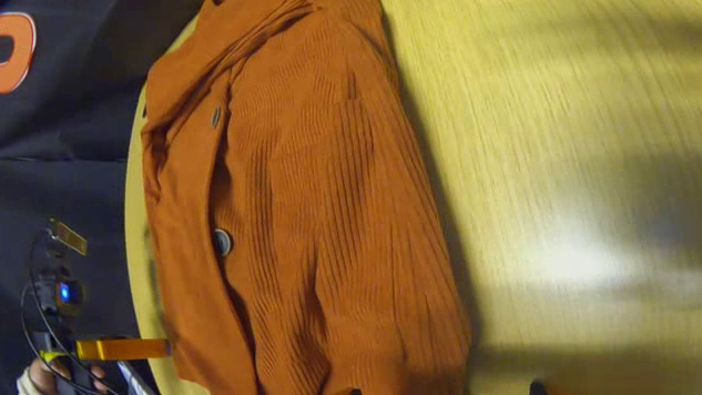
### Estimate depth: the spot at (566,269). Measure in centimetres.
10.8 centimetres.

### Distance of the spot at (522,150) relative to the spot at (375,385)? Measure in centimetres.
Close to 13.5 centimetres.

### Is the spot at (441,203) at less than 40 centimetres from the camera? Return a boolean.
True

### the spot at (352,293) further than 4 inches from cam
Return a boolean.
True

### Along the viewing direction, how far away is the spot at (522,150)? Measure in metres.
It's 0.127 metres away.

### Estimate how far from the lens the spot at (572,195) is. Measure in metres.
Approximately 0.111 metres.

